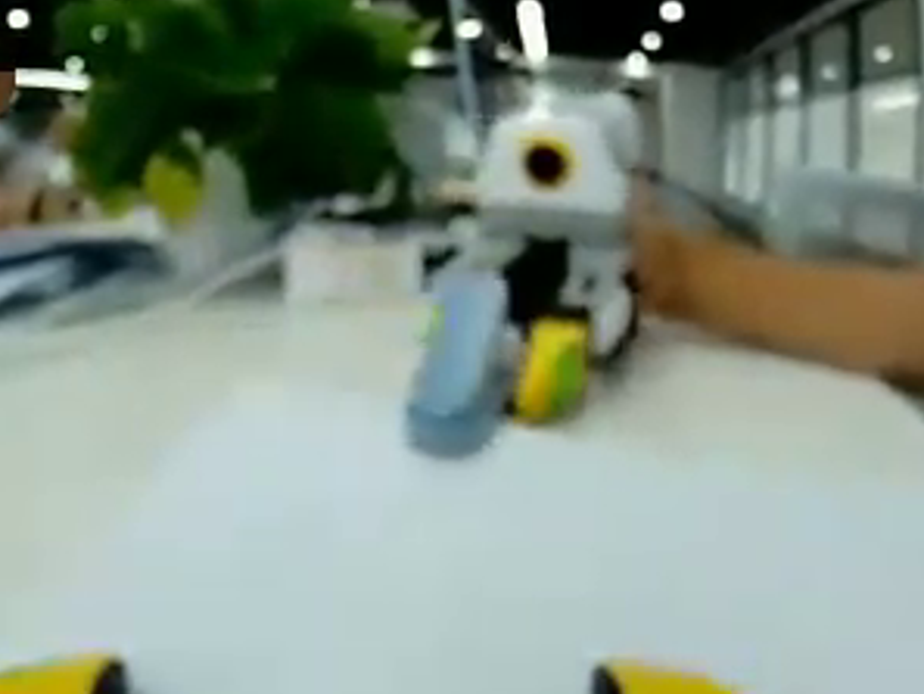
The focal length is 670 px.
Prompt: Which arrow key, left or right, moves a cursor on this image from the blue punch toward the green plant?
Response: left

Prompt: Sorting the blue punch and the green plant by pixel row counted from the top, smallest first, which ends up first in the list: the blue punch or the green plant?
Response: the green plant

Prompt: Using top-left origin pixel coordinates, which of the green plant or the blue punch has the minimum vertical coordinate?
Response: the green plant

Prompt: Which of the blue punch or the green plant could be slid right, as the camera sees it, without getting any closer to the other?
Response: the blue punch

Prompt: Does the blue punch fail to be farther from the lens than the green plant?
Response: yes

